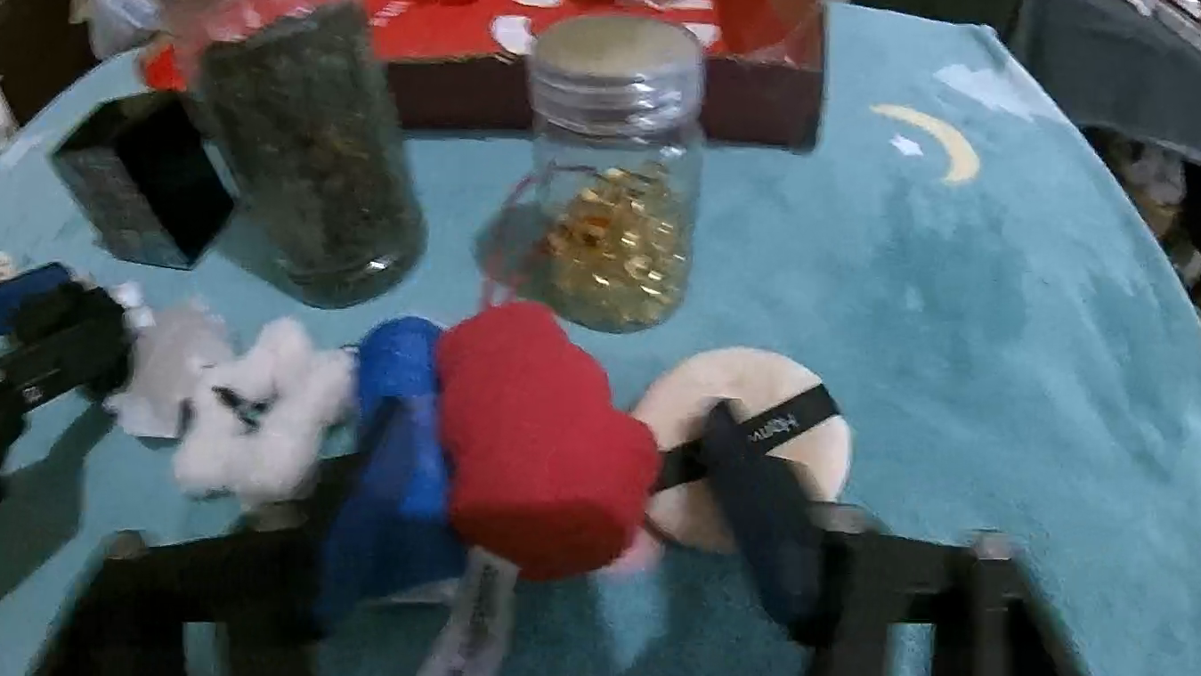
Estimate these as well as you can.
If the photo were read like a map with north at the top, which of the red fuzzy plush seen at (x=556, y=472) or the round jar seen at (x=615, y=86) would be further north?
The round jar

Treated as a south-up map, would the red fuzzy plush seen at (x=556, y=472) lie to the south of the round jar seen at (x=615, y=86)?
No

